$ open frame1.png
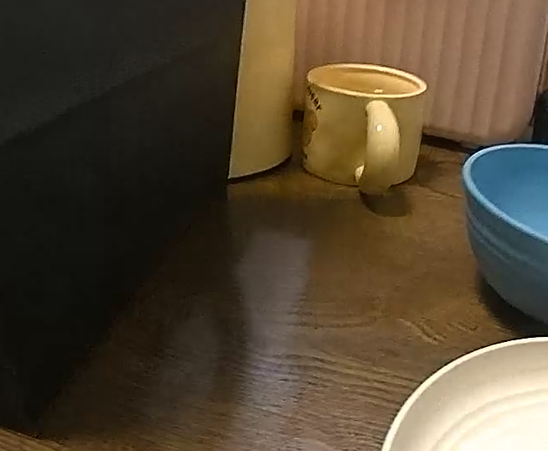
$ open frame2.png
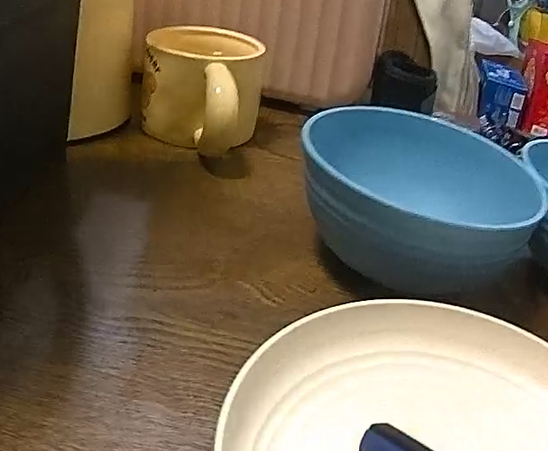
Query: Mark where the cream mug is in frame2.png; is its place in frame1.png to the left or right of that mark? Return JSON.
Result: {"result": "right"}
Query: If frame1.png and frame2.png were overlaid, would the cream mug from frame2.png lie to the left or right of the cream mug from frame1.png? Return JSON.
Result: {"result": "left"}
